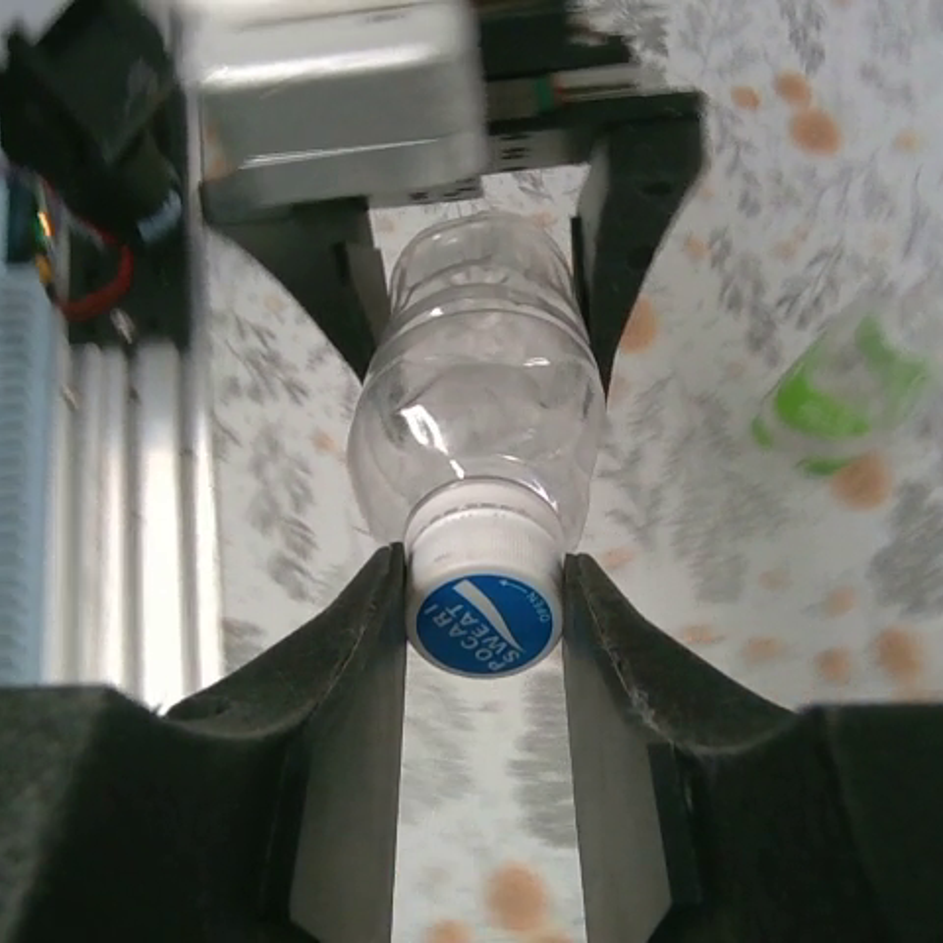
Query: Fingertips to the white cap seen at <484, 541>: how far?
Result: 1.2 cm.
